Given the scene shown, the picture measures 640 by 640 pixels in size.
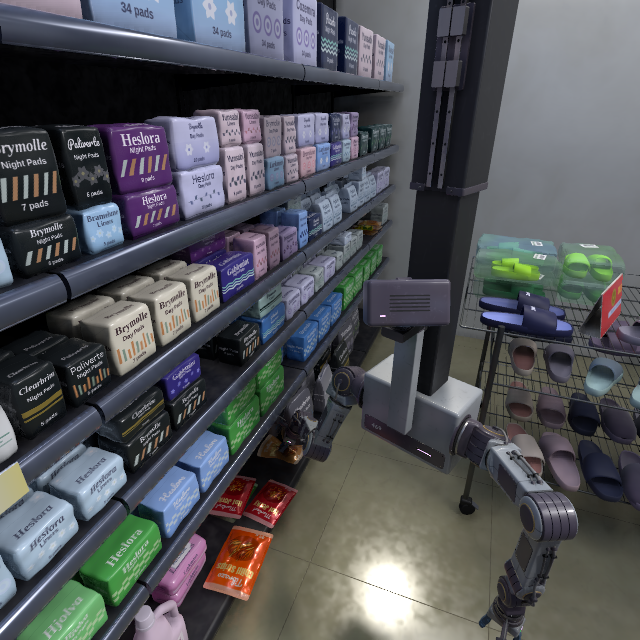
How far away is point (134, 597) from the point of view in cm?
92.3

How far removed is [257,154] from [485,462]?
0.96m

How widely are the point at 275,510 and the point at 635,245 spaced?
241.1 cm

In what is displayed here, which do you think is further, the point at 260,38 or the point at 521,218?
the point at 521,218

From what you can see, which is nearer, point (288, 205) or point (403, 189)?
point (288, 205)

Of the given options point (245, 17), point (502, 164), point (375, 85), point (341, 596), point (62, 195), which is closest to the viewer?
point (62, 195)

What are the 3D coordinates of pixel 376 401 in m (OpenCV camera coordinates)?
(0.165, 0.238, 1.267)

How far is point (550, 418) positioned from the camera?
6.108 ft

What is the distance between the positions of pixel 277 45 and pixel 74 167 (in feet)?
2.54

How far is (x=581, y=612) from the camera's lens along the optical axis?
1398mm

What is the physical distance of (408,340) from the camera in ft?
3.47

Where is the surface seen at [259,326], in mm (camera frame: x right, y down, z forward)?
(-186, 20, 1338)

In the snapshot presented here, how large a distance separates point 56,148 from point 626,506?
7.321ft

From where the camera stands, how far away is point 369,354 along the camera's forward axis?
9.262ft

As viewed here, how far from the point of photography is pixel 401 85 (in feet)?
8.07

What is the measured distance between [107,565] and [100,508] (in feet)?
0.58

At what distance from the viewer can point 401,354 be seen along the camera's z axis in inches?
42.83

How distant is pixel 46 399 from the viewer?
65.7 cm

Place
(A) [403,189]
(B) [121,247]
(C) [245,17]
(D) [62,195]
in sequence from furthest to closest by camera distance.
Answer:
(A) [403,189] → (C) [245,17] → (B) [121,247] → (D) [62,195]

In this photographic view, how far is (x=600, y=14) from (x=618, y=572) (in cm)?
246.2

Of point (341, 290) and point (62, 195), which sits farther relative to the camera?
point (341, 290)

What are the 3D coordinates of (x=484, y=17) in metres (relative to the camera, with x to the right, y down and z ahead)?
(0.295, -0.543, 0.779)

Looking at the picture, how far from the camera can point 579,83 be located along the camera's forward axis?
2.25 m
